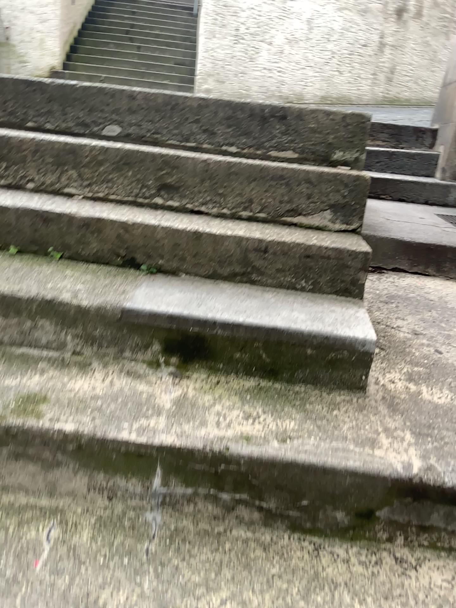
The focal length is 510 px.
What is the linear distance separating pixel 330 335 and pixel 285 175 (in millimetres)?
644

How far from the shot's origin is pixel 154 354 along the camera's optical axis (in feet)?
4.06

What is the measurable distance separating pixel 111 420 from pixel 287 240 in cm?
69

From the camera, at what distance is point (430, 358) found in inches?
57.2

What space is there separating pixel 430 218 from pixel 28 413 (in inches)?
92.5

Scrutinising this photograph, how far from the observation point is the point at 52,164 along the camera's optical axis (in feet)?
5.54

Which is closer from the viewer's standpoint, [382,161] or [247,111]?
[247,111]

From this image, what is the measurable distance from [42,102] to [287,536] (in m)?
1.69

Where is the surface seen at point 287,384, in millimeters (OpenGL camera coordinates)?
(145, -211, -1218)

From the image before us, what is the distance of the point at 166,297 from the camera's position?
1.30 meters

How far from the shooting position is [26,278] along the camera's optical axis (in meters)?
1.31

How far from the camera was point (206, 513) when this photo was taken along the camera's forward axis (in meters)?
1.03

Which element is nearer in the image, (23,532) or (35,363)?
(23,532)

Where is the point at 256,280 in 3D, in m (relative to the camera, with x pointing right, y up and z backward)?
(0.08, 0.05, -1.43)

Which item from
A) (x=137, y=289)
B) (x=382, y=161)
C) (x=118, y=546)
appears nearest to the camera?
(x=118, y=546)

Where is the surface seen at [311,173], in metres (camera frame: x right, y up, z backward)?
(0.27, 0.40, -1.61)

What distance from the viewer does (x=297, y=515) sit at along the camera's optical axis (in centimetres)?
102

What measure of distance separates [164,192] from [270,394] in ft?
2.64

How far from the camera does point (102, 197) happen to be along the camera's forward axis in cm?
168

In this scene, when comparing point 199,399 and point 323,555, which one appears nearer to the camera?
point 323,555

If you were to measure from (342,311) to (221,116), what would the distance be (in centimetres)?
91

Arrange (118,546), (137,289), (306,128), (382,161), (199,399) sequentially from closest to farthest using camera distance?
1. (118,546)
2. (199,399)
3. (137,289)
4. (306,128)
5. (382,161)

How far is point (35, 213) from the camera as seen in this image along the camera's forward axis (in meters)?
1.49
